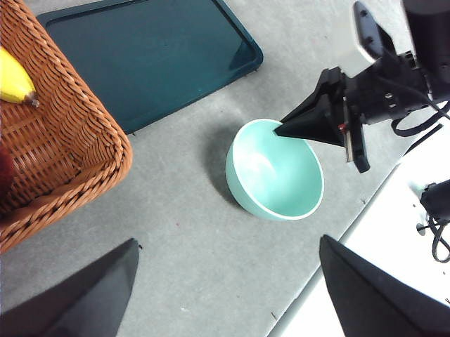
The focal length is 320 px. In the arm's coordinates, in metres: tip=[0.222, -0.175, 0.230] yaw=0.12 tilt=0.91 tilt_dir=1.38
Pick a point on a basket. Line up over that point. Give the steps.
Basket: pixel (70, 140)
Spot straight below the gripper: (149, 301)
Offset right in the picture ≈ -0.094 m
Offset up in the picture ≈ 0.134 m
Picture right, in the arm's axes = (cos(yaw), sin(yaw)) = (cos(0.12), sin(0.12)) = (0.993, 0.120)
Picture up, in the arm's axes = (-sin(yaw), cos(yaw)) = (-0.120, 0.993)
Move = offset right × picture right + offset up × picture up = -0.094 × (0.993, 0.120) + 0.134 × (-0.120, 0.993) = (-0.109, 0.122) m
Target = tip + move = (0.222, -0.175) + (-0.109, 0.122) = (0.113, -0.053) m
Distance to move = √((-0.109)² + 0.122²) = 0.164 m
Lined up before the move (within 0.02 m)? 0.164 ≥ 0.02, so no
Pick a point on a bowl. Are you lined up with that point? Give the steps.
Bowl: pixel (274, 173)
Spot straight below the gripper: (149, 301)
Offset right in the picture ≈ 0.139 m
Offset up in the picture ≈ 0.157 m
Picture right, in the arm's axes = (cos(yaw), sin(yaw)) = (cos(0.12), sin(0.12)) = (0.993, 0.120)
Picture up, in the arm's axes = (-sin(yaw), cos(yaw)) = (-0.120, 0.993)
Move = offset right × picture right + offset up × picture up = 0.139 × (0.993, 0.120) + 0.157 × (-0.120, 0.993) = (0.119, 0.173) m
Target = tip + move = (0.222, -0.175) + (0.119, 0.173) = (0.341, -0.002) m
Distance to move = √(0.119² + 0.173²) = 0.210 m
Lined up (within 0.02 m)? 0.210 ≥ 0.02, so no
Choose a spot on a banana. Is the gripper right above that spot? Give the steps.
Banana: pixel (15, 77)
Spot straight below the gripper: (149, 301)
Offset right in the picture ≈ -0.141 m
Offset up in the picture ≈ 0.165 m
Picture right, in the arm's axes = (cos(yaw), sin(yaw)) = (cos(0.12), sin(0.12)) = (0.993, 0.120)
Picture up, in the arm's axes = (-sin(yaw), cos(yaw)) = (-0.120, 0.993)
Move = offset right × picture right + offset up × picture up = -0.141 × (0.993, 0.120) + 0.165 × (-0.120, 0.993) = (-0.160, 0.147) m
Target = tip + move = (0.222, -0.175) + (-0.160, 0.147) = (0.062, -0.028) m
Distance to move = √((-0.160)² + 0.147²) = 0.217 m
Lined up (within 0.02 m)? 0.217 ≥ 0.02, so no
